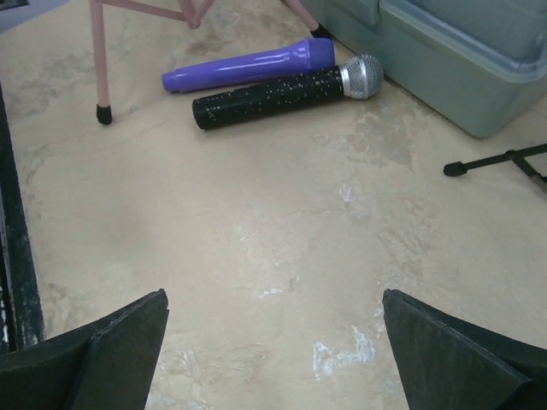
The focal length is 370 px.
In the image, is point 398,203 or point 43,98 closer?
point 398,203

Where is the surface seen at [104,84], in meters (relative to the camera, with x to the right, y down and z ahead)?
(-0.221, -0.157, 0.490)

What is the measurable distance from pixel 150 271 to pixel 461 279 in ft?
1.048

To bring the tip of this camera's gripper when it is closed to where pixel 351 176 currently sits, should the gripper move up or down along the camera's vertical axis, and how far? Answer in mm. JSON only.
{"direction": "up", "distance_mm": 70}

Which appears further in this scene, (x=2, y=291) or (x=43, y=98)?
(x=43, y=98)

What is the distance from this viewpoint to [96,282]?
1.362 feet

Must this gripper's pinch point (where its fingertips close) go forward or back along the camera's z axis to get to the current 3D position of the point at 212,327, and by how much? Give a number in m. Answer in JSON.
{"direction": "forward", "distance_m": 0.223}

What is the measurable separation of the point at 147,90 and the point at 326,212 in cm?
33.0

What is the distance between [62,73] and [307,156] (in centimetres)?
43.5

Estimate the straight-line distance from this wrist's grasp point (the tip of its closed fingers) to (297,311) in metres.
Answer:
0.226

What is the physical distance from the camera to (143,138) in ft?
1.647

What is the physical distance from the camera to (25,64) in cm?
62.8

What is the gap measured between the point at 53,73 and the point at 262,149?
397mm

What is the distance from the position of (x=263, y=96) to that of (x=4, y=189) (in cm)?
37.4

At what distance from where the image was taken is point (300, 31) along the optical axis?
545 mm

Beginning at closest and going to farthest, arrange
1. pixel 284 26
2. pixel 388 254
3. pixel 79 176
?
pixel 388 254 < pixel 79 176 < pixel 284 26

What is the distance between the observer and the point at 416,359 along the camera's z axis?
0.110 metres

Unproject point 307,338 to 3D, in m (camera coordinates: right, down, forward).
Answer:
(0.032, 0.126, 0.348)

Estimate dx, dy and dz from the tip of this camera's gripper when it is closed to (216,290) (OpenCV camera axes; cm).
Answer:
(-5.9, 5.1, 24.0)

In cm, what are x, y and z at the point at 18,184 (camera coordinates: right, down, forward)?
(-34.6, -2.8, 50.6)

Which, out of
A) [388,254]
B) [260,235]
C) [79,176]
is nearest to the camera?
[388,254]

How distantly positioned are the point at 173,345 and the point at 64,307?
5.50 inches

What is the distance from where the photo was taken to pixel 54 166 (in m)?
0.508

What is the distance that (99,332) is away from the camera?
3.66 inches

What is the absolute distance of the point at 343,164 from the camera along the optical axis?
42.8cm

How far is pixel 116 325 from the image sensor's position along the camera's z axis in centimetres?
9.9
